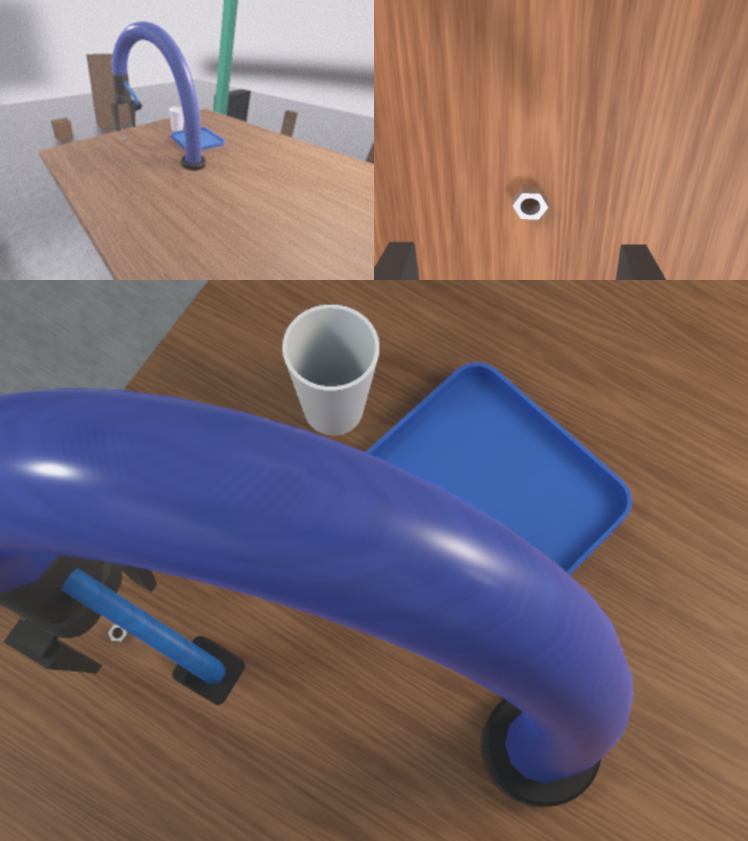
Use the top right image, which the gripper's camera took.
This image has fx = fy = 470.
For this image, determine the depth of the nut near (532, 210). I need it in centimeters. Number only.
20.1
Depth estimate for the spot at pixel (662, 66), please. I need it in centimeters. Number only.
18.0
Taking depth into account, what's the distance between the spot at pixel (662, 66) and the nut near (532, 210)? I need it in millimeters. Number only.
77
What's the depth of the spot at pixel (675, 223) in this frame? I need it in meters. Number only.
0.211
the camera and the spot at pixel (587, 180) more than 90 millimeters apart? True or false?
True
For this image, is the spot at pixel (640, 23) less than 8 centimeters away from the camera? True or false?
False
